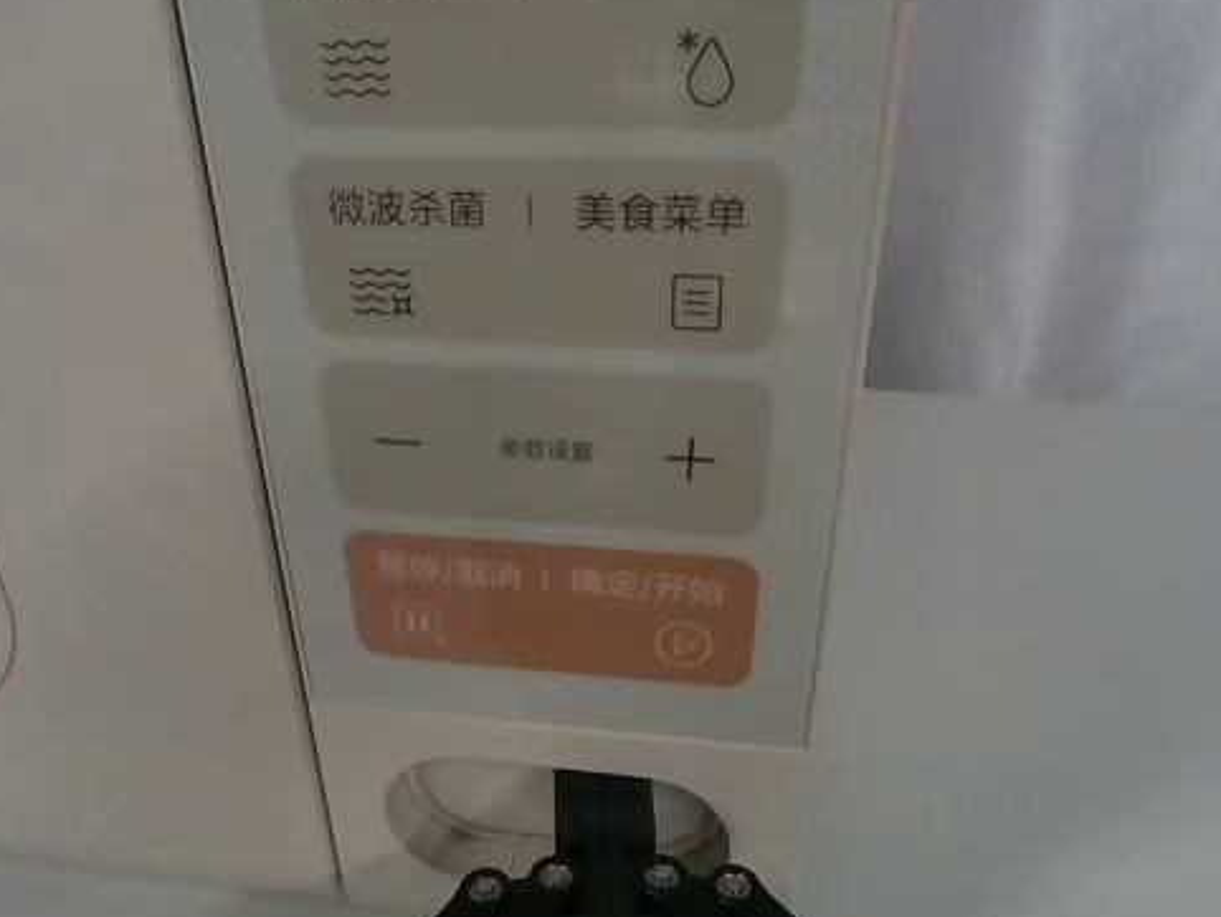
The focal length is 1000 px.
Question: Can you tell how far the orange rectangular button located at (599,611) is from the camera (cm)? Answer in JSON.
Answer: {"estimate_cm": 14.2}

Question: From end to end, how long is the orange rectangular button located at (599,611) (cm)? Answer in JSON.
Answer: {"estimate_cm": 5.9}

